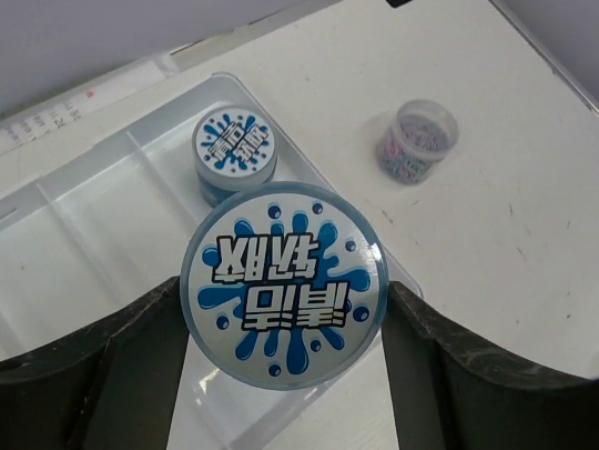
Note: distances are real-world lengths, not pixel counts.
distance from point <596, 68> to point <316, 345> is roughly twenty-two inches
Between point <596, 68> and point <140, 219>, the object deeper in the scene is point <596, 68>.
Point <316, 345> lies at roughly five inches from the camera.
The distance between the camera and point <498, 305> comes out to fifteen inches.
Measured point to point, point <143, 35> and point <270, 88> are five inches apart.
